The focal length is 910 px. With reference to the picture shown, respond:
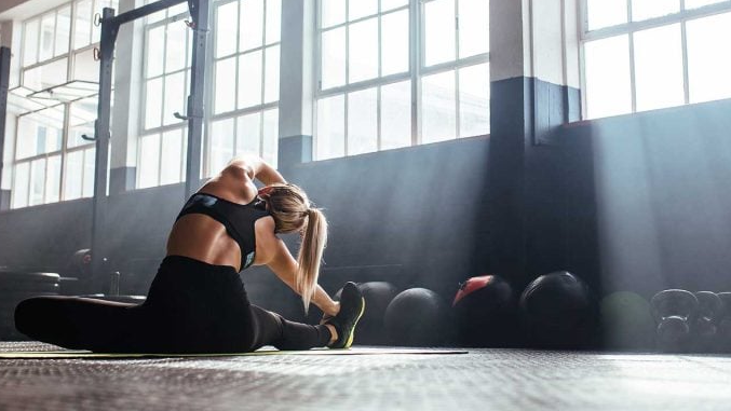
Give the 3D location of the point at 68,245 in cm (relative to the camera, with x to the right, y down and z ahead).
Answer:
(-319, 43, 1001)

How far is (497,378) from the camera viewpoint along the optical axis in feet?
7.02

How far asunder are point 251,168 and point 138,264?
205 inches

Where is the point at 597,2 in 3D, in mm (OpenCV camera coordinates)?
(1634, -1430, 6289)

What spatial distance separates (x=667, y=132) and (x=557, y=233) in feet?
3.21

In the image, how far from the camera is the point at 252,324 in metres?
3.56

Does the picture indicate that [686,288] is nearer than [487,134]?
Yes

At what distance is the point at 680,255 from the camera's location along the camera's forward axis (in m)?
5.40

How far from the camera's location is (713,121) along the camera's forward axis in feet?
17.4

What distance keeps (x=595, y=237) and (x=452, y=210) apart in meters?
1.09

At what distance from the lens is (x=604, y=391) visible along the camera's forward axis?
177 centimetres

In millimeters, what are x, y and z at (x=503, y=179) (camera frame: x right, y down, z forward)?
(939, -176, 6127)

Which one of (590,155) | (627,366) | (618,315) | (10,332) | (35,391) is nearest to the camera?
(35,391)

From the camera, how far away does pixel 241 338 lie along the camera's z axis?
3.52 metres

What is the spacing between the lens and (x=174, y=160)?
30.4 feet

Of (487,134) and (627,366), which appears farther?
(487,134)

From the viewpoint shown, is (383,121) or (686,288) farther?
(383,121)

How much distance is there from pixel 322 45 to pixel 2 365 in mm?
5485

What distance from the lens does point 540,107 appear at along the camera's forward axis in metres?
6.07

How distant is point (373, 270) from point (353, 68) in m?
1.85

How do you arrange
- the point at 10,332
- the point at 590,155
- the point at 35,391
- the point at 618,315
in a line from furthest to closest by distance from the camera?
the point at 10,332, the point at 590,155, the point at 618,315, the point at 35,391

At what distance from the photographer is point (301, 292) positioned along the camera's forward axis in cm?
374

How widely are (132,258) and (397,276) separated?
3494 millimetres
